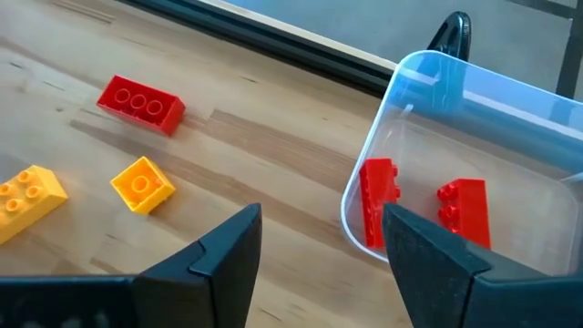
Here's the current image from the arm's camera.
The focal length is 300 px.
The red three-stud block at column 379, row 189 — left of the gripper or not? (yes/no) No.
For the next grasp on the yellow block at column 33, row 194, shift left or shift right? Left.
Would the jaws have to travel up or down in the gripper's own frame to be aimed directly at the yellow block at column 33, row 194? Down.
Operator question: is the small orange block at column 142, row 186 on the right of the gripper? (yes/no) No.
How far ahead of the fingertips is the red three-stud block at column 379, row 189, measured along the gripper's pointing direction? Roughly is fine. 10 centimetres.
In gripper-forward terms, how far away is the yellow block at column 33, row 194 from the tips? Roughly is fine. 11 centimetres.
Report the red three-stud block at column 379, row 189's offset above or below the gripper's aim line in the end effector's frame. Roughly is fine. 4 centimetres down.
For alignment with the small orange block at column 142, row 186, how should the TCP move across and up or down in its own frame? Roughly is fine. 13 centimetres left and 4 centimetres down.
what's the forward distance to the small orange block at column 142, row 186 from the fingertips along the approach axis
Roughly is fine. 12 centimetres.
